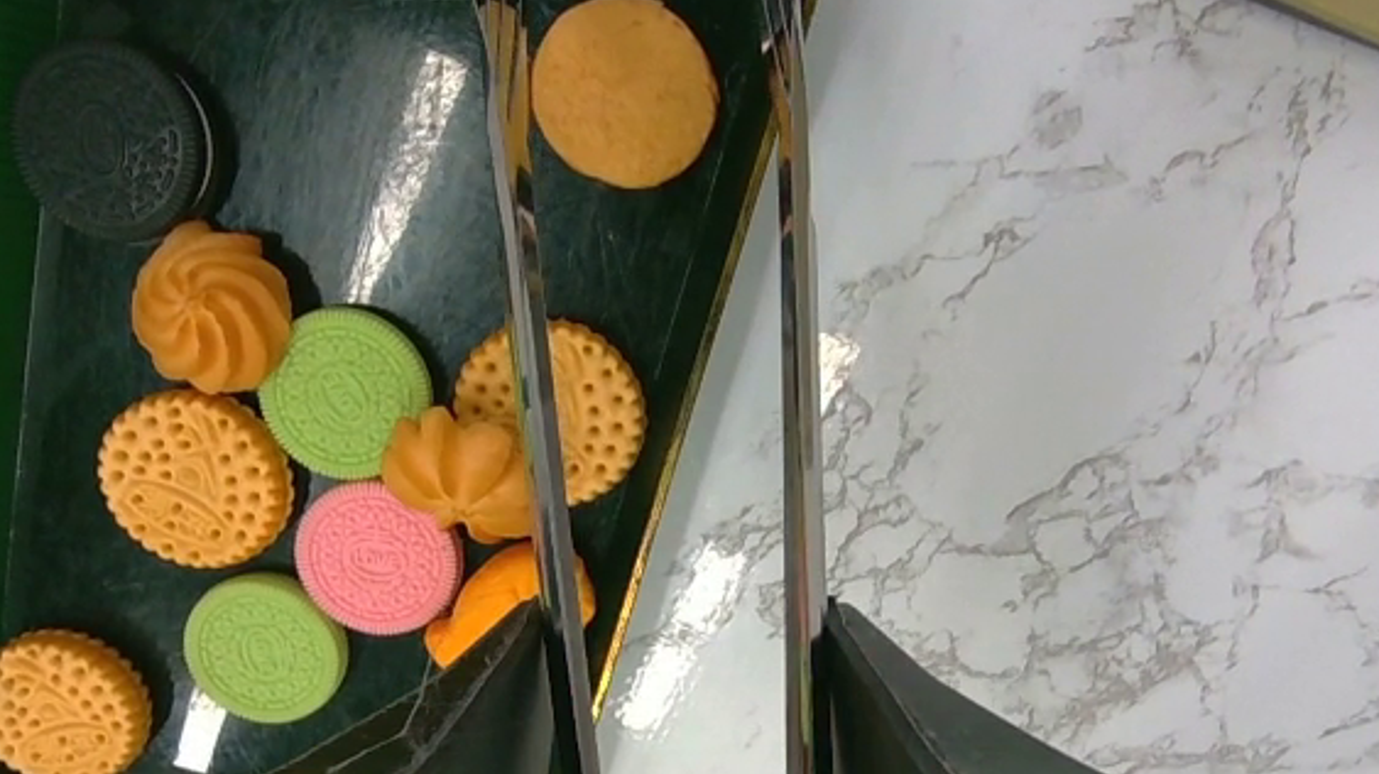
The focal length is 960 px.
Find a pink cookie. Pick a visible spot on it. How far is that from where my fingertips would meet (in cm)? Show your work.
Where the fingertips would meet: pixel (683, 626), depth ≈ 14.9 cm
Pink cookie: pixel (375, 562), depth ≈ 25.6 cm
Forward = object depth - fingertip depth = 25.6 - 14.9 = 10.7 cm
Right of the fingertips ≈ -8.4 cm
Down from the fingertips ≈ -0.2 cm
Straight-line distance = sqrt(forward^2 + right^2 + down^2) = sqrt(10.7^2 + (-8.4)^2 + (-0.2)^2) = 13.6 cm
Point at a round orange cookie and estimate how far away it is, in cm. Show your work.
Pixel: (620, 72)
Edges: (580, 6), (667, 179)
Size in the image = sqrt((667 - 580)^2 + (179 - 6)^2) = 194 px
Actual size ≈ 4.2 cm
Depth = focal length * actual size / size in the image = 960 * 4.2 / 194 = 20.8 cm
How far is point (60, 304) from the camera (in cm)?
24.6
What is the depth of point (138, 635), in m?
0.273
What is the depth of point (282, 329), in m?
0.233
